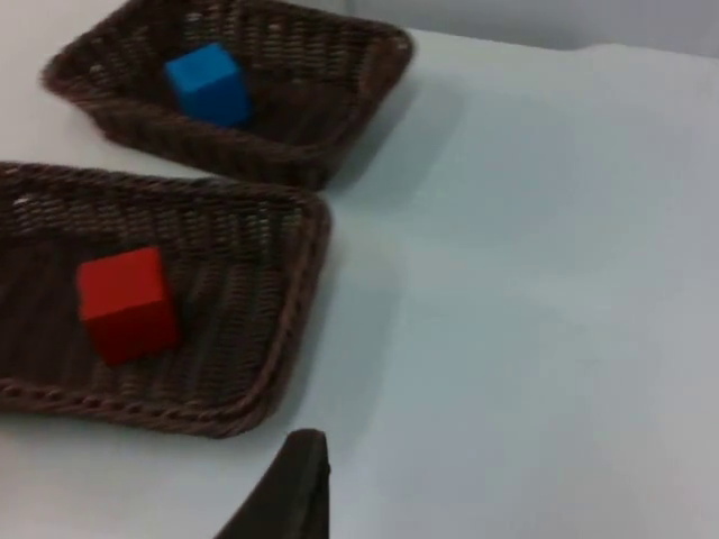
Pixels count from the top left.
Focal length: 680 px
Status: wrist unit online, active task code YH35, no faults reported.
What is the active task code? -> YH35
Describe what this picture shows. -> Two dark brown woven baskets sit on a pale surface, one with a red cube in it and the other with a blue cube, and a dark gripper finger shows at the bottom edge.
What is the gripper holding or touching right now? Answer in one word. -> Nothing
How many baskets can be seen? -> Two baskets
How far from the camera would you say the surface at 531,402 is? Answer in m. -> 0.438 m
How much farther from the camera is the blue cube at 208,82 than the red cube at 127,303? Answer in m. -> 0.144 m
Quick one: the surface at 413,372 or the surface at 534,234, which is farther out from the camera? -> the surface at 534,234
